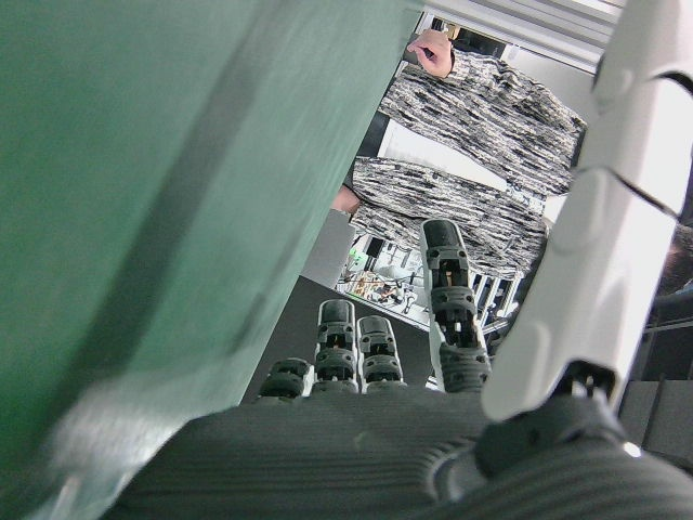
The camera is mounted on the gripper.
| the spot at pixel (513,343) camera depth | 7.6 cm. |
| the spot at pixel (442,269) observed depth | 19.9 cm. |
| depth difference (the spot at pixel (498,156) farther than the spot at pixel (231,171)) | 107.3 cm. |
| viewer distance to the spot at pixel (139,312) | 10.2 cm. |
